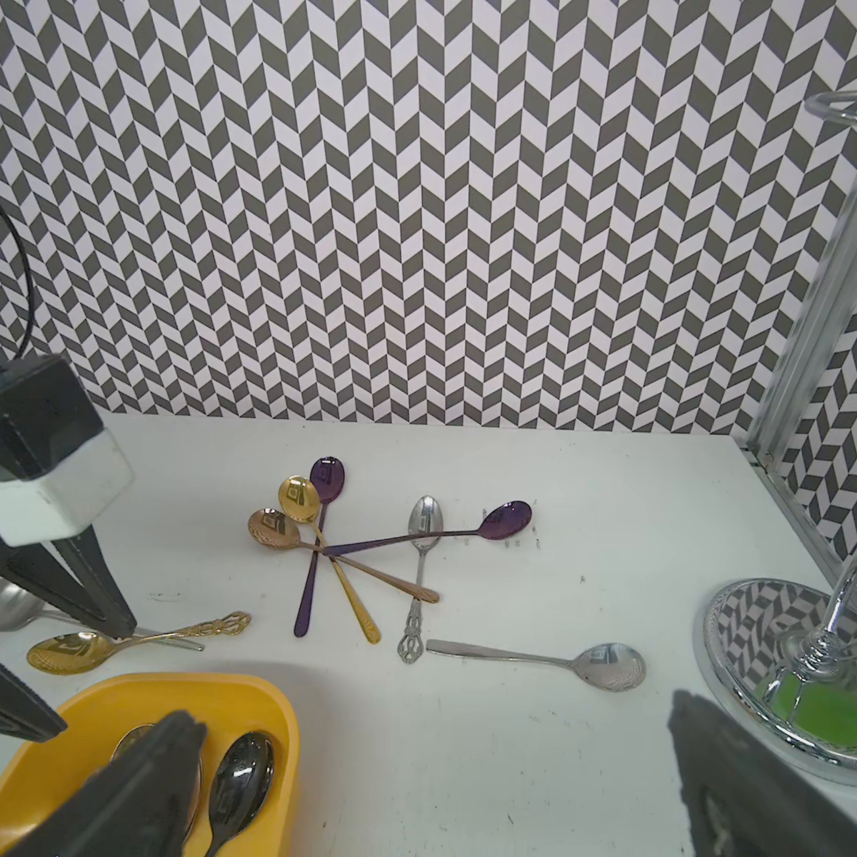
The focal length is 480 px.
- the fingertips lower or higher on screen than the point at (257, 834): higher
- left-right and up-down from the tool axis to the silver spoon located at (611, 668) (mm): 162 to the right, 228 down
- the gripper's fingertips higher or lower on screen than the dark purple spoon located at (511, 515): lower
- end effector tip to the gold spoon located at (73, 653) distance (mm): 409
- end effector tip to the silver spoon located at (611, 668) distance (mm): 347
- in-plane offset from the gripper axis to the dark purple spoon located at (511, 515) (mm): 111 to the right, 194 down
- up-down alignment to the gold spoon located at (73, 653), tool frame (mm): 225 down
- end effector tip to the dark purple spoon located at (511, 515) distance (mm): 418
